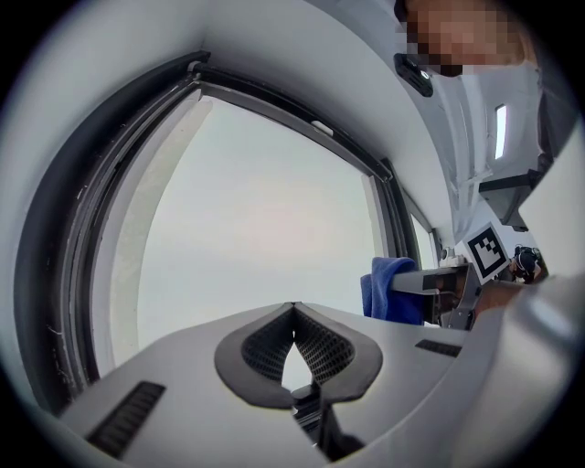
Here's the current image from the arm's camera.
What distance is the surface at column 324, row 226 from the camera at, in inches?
14.7 in
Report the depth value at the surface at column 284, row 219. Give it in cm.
31.4 cm
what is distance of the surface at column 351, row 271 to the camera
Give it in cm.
39.0 cm
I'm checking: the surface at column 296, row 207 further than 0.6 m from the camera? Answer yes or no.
no
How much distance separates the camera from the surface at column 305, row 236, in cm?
33.3 cm
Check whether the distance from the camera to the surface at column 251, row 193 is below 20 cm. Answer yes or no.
no
